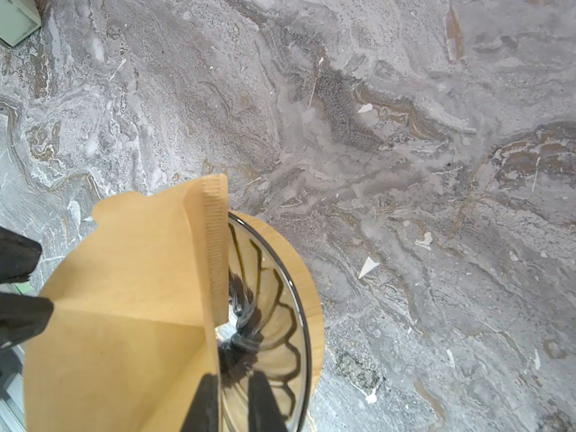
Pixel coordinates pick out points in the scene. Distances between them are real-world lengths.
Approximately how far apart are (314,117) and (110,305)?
9.75 inches

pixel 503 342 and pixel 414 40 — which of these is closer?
pixel 503 342

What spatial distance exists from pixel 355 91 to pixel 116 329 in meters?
0.276

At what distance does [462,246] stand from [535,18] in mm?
193

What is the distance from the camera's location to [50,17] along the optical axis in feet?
1.197

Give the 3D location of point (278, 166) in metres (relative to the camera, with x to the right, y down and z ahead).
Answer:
(-0.011, -0.044, 0.312)

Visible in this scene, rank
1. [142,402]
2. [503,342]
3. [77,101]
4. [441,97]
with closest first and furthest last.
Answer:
[142,402] → [503,342] → [441,97] → [77,101]

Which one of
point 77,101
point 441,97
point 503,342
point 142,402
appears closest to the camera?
point 142,402

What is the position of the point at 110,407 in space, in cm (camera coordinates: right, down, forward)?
(-6.5, 6.6, 11.4)

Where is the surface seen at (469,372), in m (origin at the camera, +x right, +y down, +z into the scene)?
(0.131, 0.108, 0.277)

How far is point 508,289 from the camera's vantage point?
11.13 inches

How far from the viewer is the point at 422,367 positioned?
0.916 ft

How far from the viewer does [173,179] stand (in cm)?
32.0

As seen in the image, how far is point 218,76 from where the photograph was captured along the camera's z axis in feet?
1.086

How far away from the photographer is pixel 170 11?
348 mm

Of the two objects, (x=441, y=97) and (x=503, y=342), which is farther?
(x=441, y=97)

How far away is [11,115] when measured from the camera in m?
0.350

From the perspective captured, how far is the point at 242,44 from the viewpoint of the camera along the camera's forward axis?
0.334m

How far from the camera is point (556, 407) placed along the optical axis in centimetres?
27.0

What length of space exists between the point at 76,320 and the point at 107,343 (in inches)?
0.58

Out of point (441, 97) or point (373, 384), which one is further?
point (441, 97)

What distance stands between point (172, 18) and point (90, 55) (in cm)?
10.7
